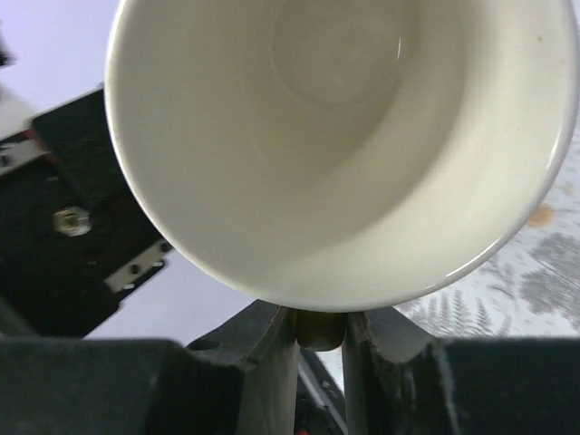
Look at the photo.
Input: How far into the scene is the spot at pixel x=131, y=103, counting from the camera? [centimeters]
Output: Measured from the camera, the spot at pixel x=131, y=103 is 8.0cm away.
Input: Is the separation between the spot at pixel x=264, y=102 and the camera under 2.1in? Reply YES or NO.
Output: NO.
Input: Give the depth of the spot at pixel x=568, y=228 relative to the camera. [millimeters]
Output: Relative to the camera, the spot at pixel x=568, y=228 sits at a depth of 391mm.
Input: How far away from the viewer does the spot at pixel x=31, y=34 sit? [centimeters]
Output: The spot at pixel x=31, y=34 is at a depth of 59.2cm.
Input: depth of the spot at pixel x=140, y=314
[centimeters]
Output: The z-distance from the camera to the spot at pixel x=140, y=314 is 79.8cm.
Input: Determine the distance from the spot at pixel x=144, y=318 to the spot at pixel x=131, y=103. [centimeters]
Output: The straight-line distance between the spot at pixel x=144, y=318 and the spot at pixel x=131, y=103 is 80.0cm.
